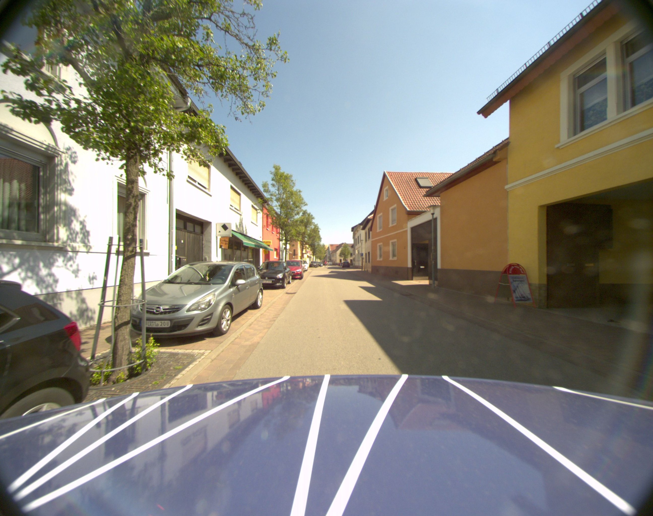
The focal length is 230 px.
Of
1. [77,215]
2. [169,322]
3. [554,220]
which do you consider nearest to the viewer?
[169,322]

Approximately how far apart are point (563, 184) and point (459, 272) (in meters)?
5.31

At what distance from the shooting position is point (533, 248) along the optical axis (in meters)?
7.34

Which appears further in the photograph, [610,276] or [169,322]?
[610,276]

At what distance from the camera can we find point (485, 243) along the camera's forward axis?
30.8ft

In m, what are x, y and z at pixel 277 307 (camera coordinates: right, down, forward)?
(-1.83, 1.69, 8.36)

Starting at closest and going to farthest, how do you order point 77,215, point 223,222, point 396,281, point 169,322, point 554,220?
1. point 169,322
2. point 77,215
3. point 554,220
4. point 223,222
5. point 396,281

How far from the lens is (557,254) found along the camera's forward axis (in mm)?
7267

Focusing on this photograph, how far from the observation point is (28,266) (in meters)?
4.04

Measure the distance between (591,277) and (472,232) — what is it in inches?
154

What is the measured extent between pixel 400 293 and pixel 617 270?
24.4 ft

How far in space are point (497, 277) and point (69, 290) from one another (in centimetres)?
1245

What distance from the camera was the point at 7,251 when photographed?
3668mm

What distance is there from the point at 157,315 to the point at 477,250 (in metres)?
11.1

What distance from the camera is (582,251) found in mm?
7369

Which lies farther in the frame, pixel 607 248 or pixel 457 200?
pixel 457 200

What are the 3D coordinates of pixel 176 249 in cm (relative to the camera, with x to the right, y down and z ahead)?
(-602, -44, 910)

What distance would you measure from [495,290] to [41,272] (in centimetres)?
1262

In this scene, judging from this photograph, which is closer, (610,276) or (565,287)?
(565,287)

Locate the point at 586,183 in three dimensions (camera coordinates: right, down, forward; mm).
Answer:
(6689, -1981, 5933)

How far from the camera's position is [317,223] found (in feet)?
105

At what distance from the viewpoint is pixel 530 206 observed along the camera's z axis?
747 cm

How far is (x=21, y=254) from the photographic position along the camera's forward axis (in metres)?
3.86
